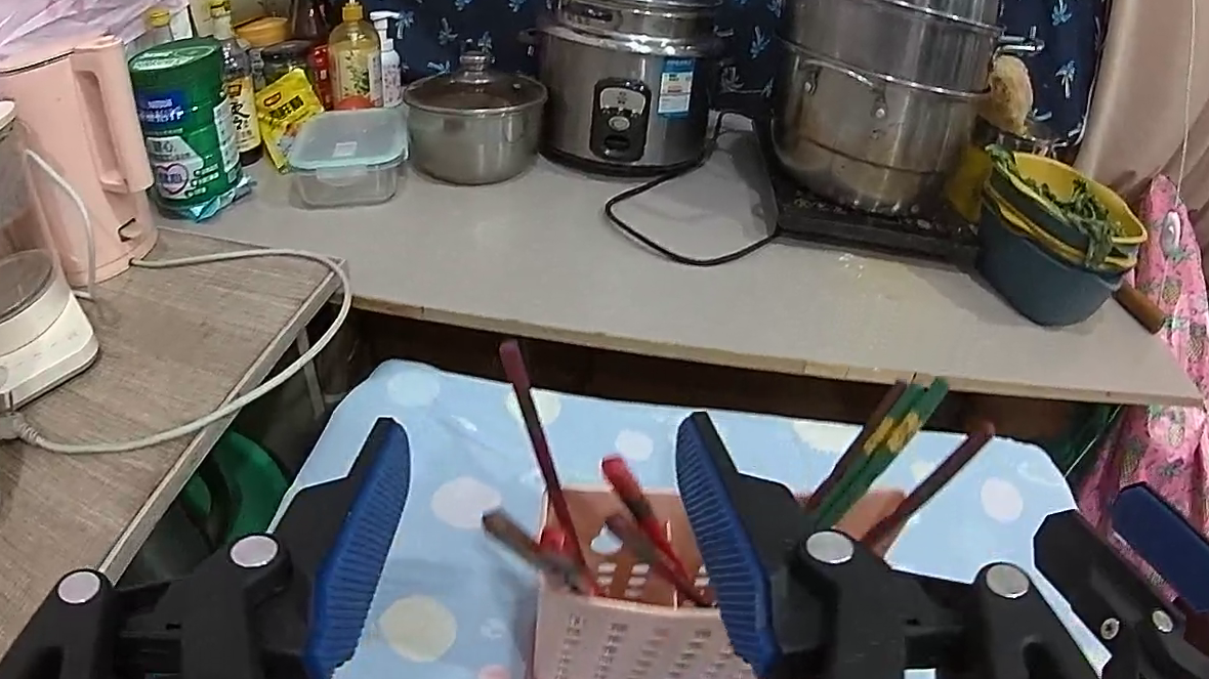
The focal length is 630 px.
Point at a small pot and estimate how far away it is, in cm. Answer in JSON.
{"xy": [472, 122], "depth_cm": 75.8}
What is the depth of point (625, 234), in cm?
71.1
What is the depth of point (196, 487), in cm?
58.3
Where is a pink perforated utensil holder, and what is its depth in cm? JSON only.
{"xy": [631, 648], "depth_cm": 25.2}
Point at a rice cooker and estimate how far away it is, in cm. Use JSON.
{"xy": [631, 48], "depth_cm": 72.8}
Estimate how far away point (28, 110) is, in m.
0.424
